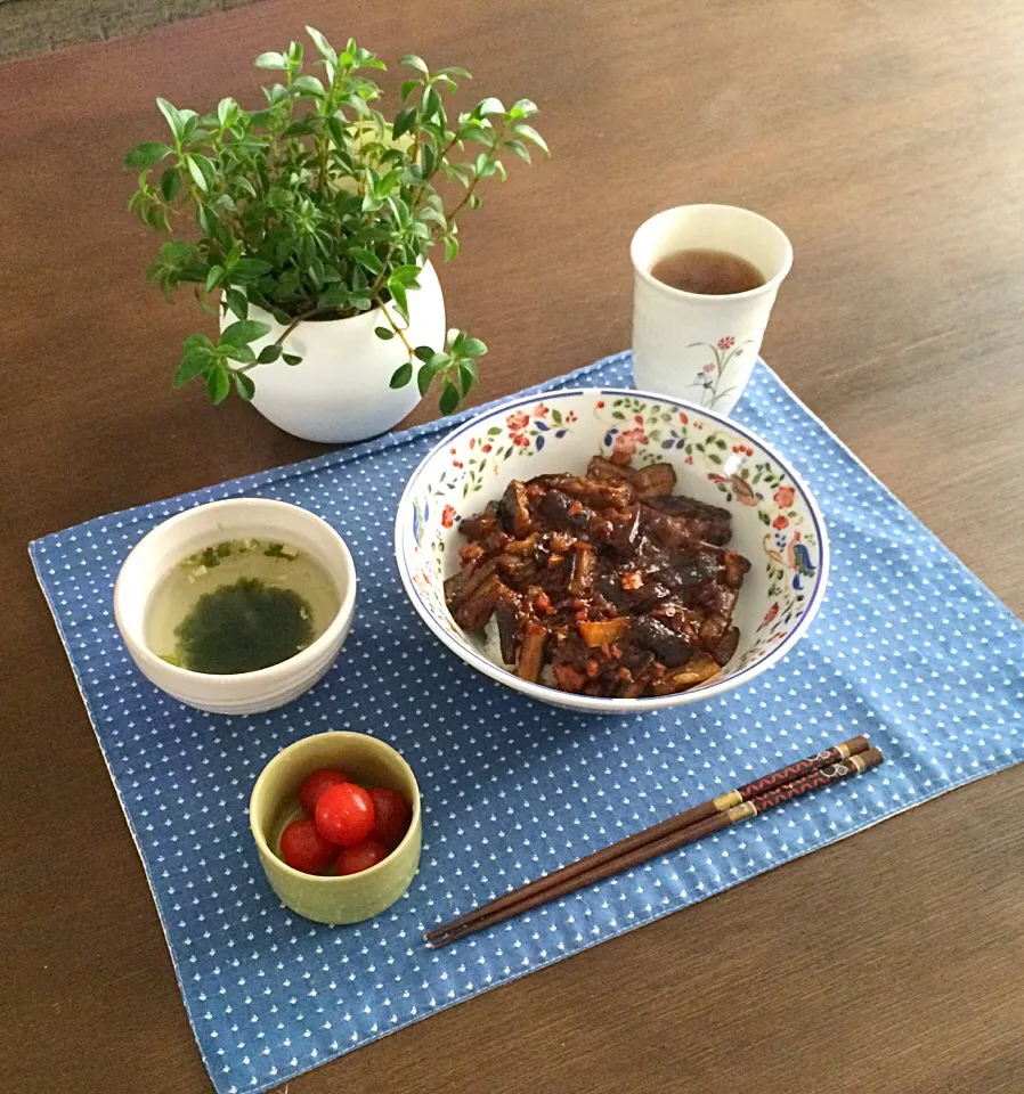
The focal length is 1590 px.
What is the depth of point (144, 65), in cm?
107.9
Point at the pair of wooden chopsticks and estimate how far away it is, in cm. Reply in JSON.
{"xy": [669, 835], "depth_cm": 70.4}
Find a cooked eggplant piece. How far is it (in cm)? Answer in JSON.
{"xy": [588, 490], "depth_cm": 79.0}
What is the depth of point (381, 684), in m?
0.756
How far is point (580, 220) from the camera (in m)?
0.977
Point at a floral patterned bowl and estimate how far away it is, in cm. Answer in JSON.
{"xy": [648, 440], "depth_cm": 81.2}
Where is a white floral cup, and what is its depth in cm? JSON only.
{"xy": [699, 321], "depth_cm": 81.0}
